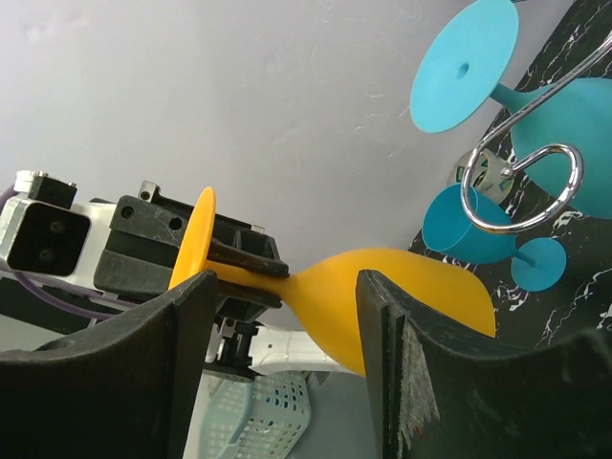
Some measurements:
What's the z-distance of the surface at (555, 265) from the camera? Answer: Roughly 464 millimeters.
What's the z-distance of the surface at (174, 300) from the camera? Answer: Roughly 103 millimeters.
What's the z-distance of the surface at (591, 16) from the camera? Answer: Roughly 564 millimeters.
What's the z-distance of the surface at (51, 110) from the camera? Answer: Roughly 585 millimeters.
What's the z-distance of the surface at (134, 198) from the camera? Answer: Roughly 228 millimeters.
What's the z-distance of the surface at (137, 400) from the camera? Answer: Roughly 76 millimeters.
